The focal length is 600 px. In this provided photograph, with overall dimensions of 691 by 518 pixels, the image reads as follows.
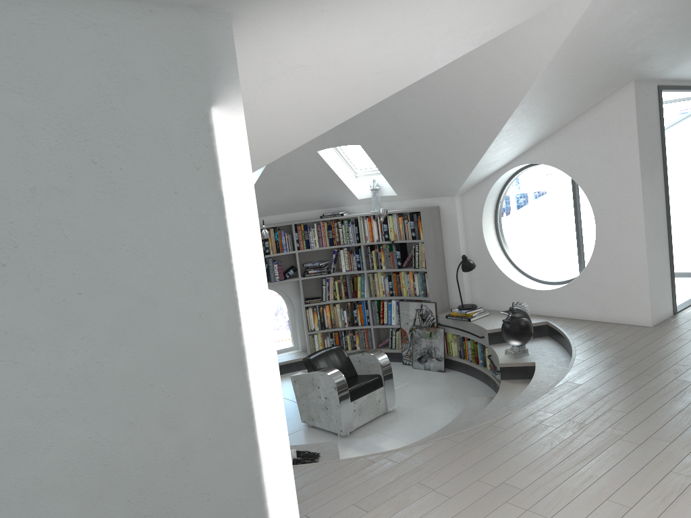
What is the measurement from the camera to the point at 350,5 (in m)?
2.89

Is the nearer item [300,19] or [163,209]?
[163,209]

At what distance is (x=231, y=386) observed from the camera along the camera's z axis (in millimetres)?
2602

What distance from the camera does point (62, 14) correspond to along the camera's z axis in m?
2.17

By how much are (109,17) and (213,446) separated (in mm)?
1778

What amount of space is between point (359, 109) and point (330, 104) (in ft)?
0.97

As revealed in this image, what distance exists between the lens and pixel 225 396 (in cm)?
258

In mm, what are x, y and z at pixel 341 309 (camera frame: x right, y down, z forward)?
(-51, 954, 8281)

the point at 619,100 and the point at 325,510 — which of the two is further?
the point at 619,100

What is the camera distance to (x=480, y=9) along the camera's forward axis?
3.39 meters

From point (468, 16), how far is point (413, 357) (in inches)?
204

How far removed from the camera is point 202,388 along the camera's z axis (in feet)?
8.24

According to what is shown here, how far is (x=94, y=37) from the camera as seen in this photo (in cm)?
224

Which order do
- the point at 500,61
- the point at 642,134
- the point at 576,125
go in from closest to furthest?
the point at 500,61 → the point at 642,134 → the point at 576,125

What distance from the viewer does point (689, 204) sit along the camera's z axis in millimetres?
26759

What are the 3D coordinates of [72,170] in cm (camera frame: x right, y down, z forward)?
(-100, -26, 219)

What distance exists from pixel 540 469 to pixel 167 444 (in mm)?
2247

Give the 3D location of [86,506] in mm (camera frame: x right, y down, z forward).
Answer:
(-960, 984, 2218)

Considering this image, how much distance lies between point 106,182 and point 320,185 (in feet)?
18.7

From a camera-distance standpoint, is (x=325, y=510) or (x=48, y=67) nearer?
(x=48, y=67)

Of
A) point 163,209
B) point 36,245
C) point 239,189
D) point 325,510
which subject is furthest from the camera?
point 325,510

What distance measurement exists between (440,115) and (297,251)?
316 centimetres

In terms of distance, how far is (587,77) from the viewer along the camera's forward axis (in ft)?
17.0
